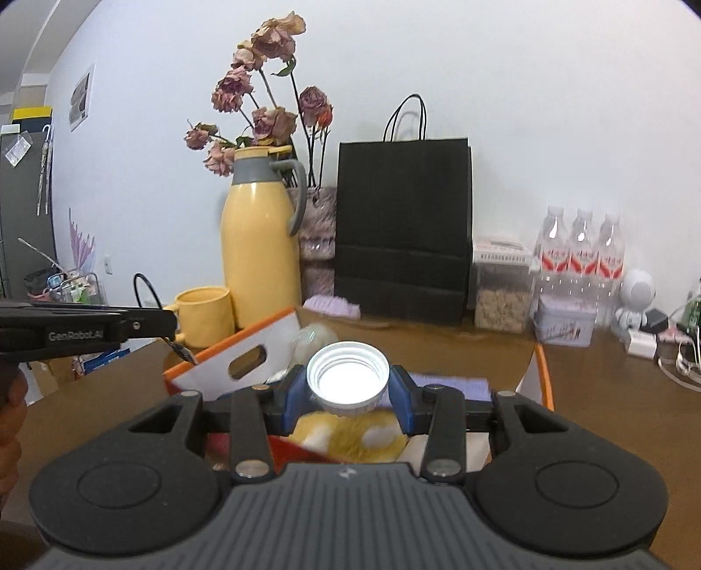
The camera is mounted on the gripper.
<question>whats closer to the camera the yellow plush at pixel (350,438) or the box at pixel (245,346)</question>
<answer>yellow plush</answer>
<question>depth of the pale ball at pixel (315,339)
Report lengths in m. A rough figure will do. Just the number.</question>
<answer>0.40</answer>
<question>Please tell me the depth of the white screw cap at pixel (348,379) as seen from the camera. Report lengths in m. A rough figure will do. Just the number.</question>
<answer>0.14</answer>
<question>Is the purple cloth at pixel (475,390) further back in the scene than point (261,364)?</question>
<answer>No</answer>
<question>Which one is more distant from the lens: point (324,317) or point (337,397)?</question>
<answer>point (324,317)</answer>
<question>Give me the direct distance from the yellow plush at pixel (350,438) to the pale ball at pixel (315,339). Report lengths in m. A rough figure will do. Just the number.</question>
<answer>0.19</answer>
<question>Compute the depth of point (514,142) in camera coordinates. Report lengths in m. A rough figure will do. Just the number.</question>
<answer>0.53</answer>
